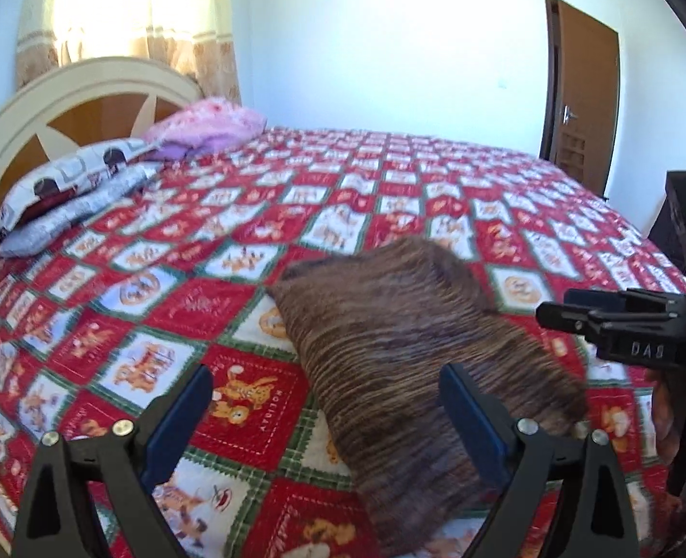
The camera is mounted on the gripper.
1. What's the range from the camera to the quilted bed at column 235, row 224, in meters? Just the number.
0.446
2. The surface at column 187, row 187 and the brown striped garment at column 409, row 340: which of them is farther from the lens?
surface at column 187, row 187
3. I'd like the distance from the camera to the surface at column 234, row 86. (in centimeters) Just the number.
159.7
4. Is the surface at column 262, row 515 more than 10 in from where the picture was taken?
no
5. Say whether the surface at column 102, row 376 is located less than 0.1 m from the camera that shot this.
no
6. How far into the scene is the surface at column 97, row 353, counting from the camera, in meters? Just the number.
0.207
